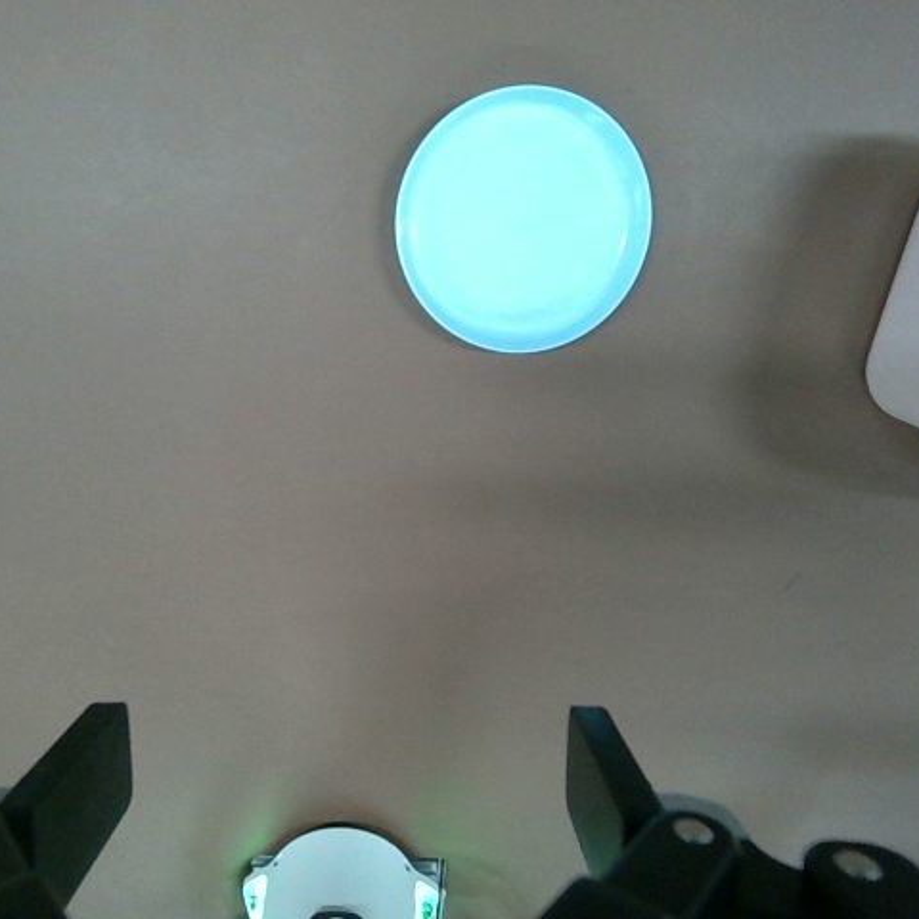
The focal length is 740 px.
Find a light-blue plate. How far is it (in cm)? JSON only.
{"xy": [523, 200], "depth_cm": 54.4}
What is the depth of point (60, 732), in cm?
67.3
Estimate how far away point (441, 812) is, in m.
0.701
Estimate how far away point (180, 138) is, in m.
0.535
